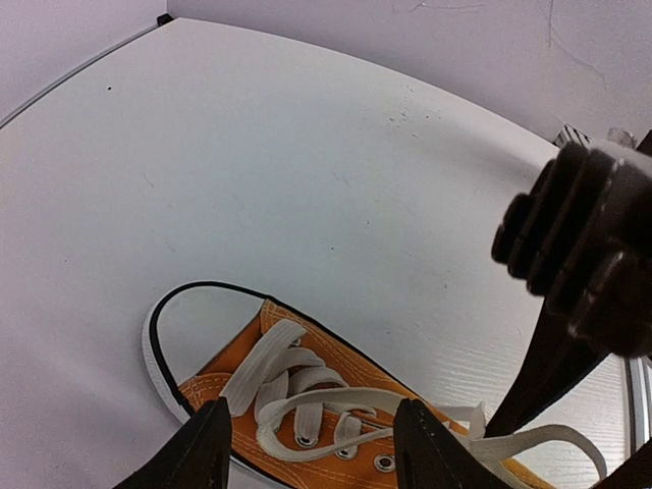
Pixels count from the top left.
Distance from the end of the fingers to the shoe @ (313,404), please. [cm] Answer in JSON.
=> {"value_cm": 4.1}
